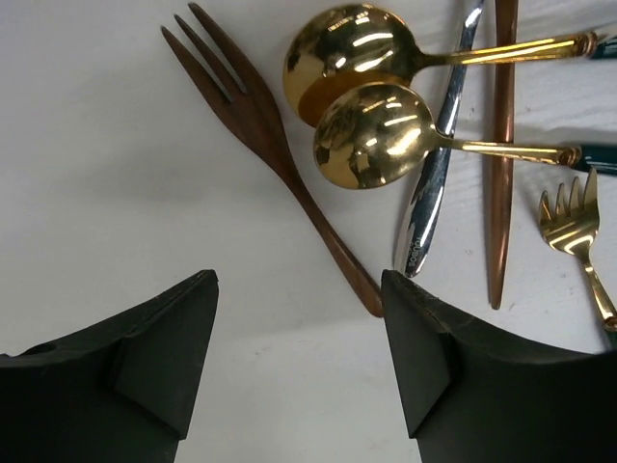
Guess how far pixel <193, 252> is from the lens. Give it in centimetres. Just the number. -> 19.5
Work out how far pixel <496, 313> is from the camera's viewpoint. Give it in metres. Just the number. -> 0.201
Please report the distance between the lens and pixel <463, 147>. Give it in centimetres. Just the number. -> 14.6
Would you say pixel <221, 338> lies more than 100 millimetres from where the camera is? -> Yes
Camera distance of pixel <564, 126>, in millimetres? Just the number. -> 146
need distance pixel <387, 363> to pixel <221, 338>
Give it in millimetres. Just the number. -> 103
